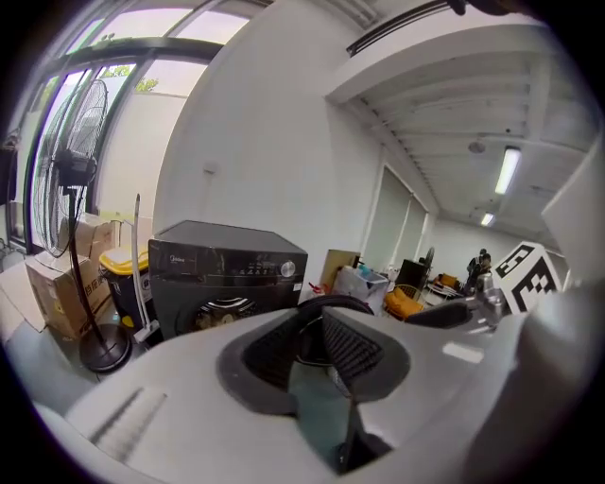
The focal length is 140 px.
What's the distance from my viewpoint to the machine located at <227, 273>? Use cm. Around 42.8 cm.
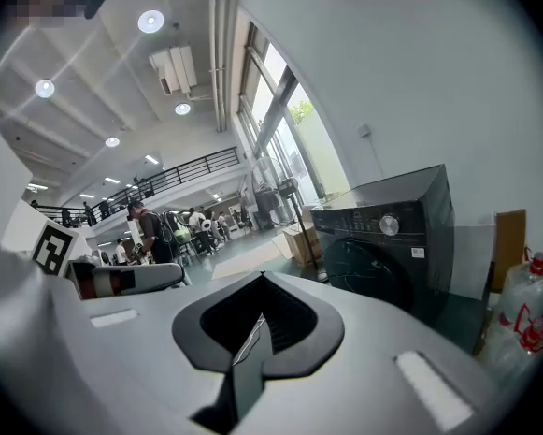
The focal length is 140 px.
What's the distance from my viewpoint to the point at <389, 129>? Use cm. Around 70.7 cm.
